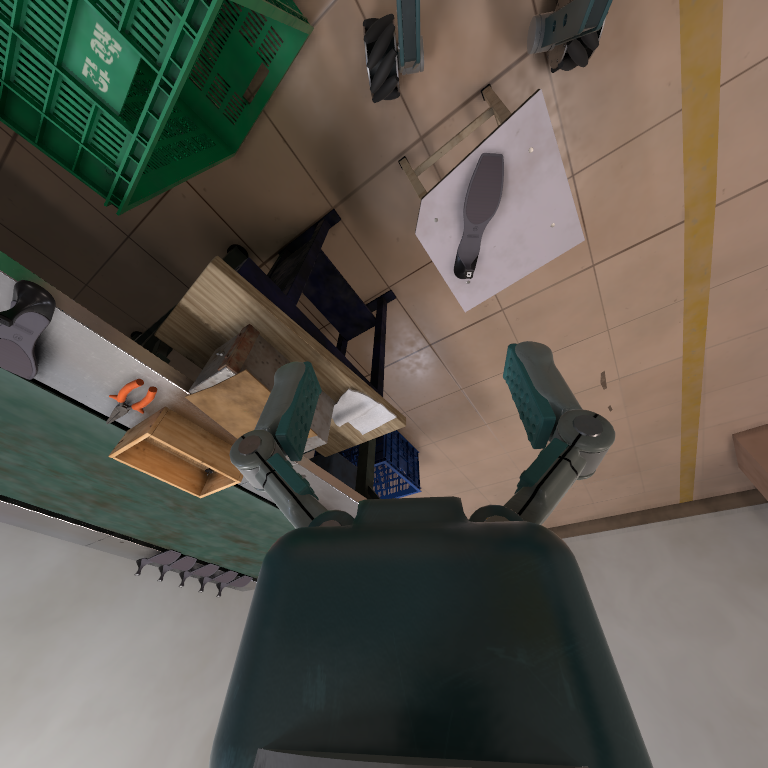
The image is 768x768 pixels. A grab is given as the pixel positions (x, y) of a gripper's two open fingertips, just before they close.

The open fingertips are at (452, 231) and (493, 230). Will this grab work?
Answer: Yes

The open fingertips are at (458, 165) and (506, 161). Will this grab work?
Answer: No

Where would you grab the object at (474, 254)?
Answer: [[456, 221], [490, 225]]

